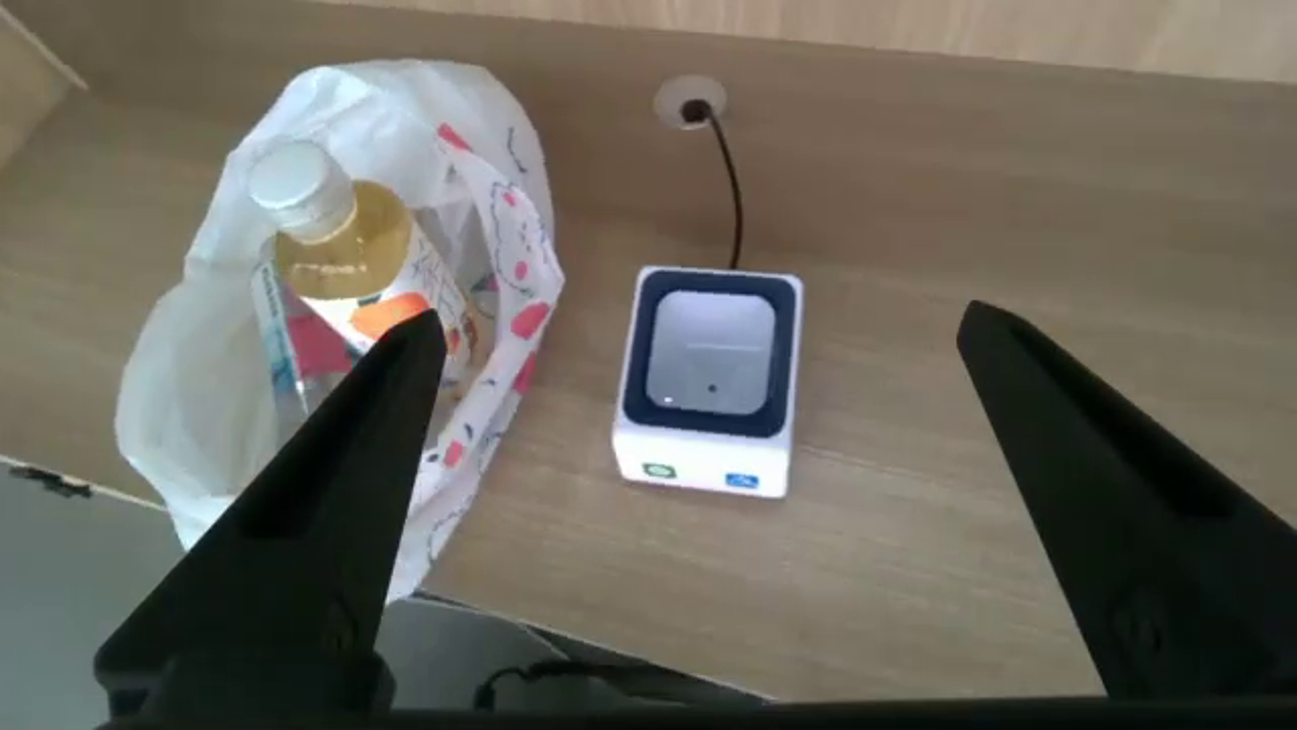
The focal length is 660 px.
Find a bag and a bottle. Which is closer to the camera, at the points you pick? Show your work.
Bag: pixel (420, 122), depth: about 44.3 cm
Bottle: pixel (357, 262), depth: about 31.7 cm
Depths: 31.7 < 44.3
Closer: bottle
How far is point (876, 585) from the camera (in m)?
0.360
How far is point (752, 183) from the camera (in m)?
0.501
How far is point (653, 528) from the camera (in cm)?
38.5
